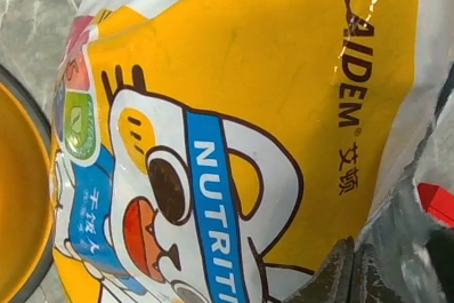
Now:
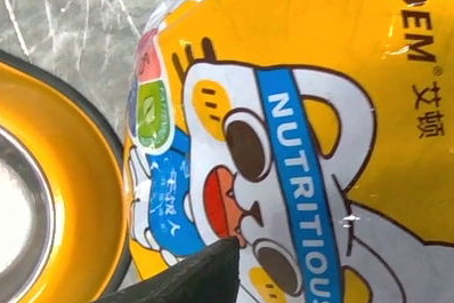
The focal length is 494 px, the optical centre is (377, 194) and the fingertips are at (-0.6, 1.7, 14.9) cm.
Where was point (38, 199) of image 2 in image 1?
out of view
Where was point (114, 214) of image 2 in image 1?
[40, 203]
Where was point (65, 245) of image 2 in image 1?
out of view
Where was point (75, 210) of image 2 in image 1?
out of view
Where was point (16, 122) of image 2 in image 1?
out of view
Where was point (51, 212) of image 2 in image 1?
out of view
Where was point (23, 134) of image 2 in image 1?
out of view
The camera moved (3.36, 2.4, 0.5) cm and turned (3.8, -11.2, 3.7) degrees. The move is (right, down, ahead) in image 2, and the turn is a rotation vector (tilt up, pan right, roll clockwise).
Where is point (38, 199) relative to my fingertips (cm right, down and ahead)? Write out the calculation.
Same point in image 1: out of view, so can't triangulate
Depth ≈ 30.9 cm
Right of the camera ≈ -21.5 cm
Down from the camera ≈ 0.3 cm
Offset = (right, down, depth) - fingertips = (-21.5, 0.3, 30.9) - (-0.6, 1.7, 14.9) = (-20.9, -1.4, 16.0) cm
Between the fingers? no
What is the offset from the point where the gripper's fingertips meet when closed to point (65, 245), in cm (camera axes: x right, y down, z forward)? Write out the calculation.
Same point in image 1: out of view, so can't triangulate
Depth ≈ 30.4 cm
Right of the camera ≈ -19.4 cm
Down from the camera ≈ 3.2 cm
Offset = (right, down, depth) - fingertips = (-19.4, 3.2, 30.4) - (-0.6, 1.7, 14.9) = (-18.8, 1.5, 15.5) cm
Between the fingers? no
